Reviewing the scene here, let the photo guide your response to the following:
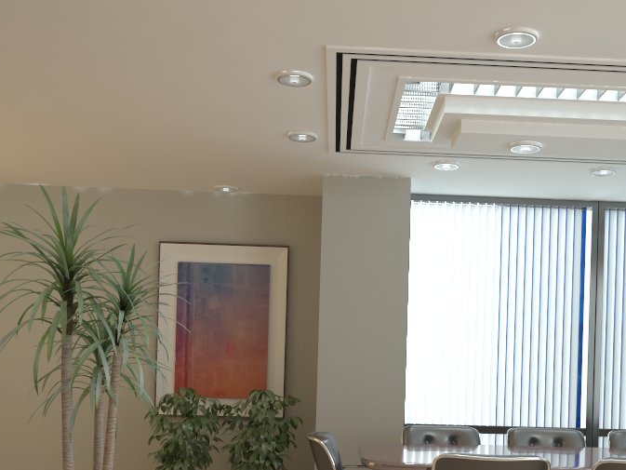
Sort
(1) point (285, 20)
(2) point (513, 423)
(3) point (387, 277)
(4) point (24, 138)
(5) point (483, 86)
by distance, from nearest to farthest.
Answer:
(1) point (285, 20)
(5) point (483, 86)
(4) point (24, 138)
(3) point (387, 277)
(2) point (513, 423)

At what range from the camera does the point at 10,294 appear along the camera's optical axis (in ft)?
27.6

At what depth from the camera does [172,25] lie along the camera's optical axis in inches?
178

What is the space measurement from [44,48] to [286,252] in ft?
12.5

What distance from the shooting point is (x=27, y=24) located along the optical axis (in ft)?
15.2

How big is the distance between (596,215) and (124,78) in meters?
4.88

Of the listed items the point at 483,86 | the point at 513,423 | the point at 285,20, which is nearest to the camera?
the point at 285,20

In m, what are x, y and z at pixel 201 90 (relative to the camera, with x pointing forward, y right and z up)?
(5.50, -0.70, 0.90)

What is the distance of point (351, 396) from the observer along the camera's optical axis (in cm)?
724

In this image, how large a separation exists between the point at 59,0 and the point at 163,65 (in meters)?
0.88

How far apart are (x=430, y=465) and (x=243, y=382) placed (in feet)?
12.2

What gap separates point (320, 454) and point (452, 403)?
3.12m

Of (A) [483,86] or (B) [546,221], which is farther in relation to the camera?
(B) [546,221]

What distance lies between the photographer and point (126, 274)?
360 centimetres

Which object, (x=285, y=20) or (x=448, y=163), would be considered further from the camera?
(x=448, y=163)

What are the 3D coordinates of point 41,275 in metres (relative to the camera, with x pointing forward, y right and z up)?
(8.42, -2.70, -0.42)

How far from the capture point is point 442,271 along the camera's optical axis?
26.8 feet

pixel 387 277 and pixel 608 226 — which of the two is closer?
pixel 387 277

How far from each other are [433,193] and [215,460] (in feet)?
11.2

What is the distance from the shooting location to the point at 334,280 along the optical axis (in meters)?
7.41

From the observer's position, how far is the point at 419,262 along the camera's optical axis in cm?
817

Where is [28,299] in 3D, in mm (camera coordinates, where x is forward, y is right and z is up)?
(8388, -2825, -653)

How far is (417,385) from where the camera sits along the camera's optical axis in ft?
26.2
